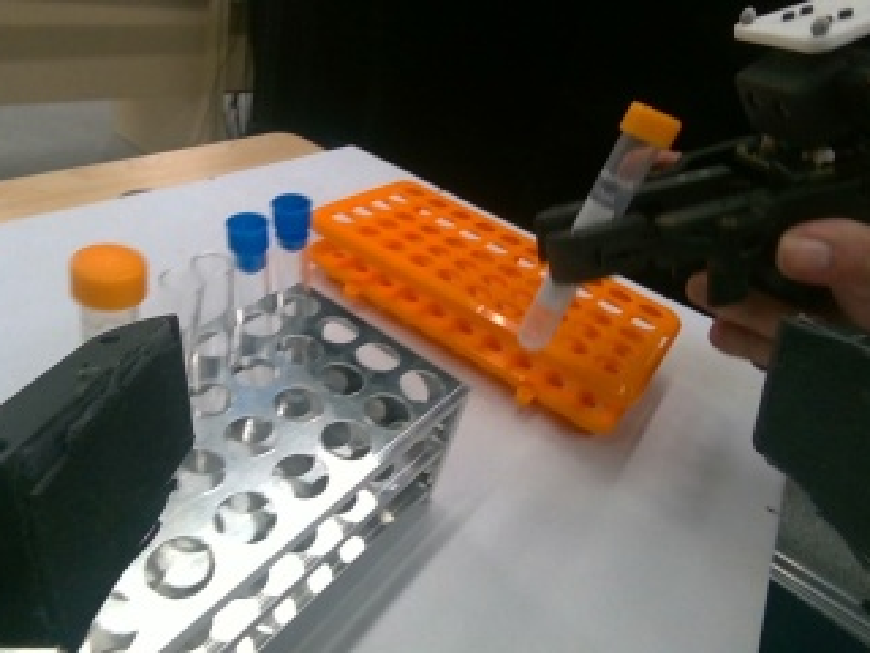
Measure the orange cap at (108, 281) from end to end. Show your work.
Actual span ≈ 2.0 cm
Edges: (108, 243), (108, 308)
Span in pixels = 308 − 243 = 65 px
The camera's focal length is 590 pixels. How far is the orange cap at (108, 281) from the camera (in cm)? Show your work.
Depth = focal length × actual span / span in pixels = 590 × 2.0 / 65 = 18.2 cm
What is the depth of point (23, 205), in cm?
46.1
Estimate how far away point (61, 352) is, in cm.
31.5
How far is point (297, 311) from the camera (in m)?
0.26
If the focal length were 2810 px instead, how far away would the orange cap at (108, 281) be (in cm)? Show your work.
Depth = focal length × actual span / span in pixels = 2810 × 2.0 / 65 = 86.5 cm
